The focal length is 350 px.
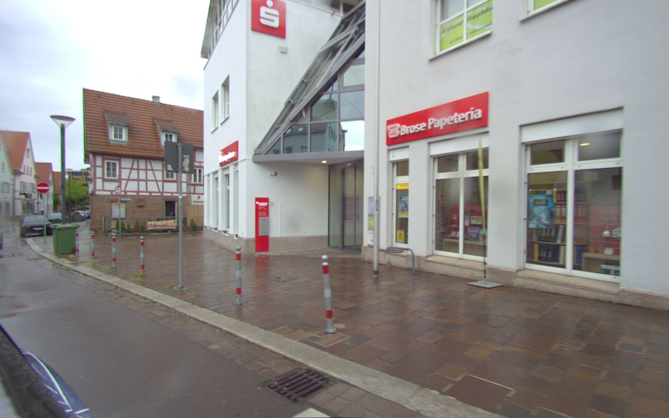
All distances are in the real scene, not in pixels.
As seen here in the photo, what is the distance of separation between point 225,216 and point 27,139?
66.5 metres

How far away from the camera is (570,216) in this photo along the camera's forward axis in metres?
6.25

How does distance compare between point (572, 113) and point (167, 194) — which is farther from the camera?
point (167, 194)

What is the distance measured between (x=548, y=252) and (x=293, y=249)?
26.1 feet

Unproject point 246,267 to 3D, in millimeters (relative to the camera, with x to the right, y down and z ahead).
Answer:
(-2732, 1917, 11476)

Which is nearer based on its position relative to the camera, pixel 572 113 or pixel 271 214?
pixel 572 113

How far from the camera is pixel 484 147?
707 centimetres

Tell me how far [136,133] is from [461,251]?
87.6 ft

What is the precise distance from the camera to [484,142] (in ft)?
23.1

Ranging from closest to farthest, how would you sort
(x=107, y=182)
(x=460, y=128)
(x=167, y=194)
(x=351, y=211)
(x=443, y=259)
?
(x=460, y=128)
(x=443, y=259)
(x=351, y=211)
(x=107, y=182)
(x=167, y=194)

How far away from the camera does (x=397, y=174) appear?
369 inches

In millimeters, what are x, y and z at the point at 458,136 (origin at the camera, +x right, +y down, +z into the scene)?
(2770, -1501, 7461)

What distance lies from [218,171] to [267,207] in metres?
4.54

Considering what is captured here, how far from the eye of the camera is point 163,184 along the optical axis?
2692 centimetres

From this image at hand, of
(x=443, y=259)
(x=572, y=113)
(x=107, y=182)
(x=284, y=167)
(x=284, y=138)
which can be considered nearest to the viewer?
(x=572, y=113)

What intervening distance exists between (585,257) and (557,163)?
1.71 meters

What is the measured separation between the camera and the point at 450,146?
772 cm

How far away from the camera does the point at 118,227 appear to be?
22961 mm

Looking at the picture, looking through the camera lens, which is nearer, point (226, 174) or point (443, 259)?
point (443, 259)

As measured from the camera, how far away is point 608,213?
5.91 m

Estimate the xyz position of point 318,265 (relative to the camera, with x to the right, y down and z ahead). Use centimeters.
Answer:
(-39, 206, 1270)

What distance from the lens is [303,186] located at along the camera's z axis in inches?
492

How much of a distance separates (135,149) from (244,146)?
59.8 feet
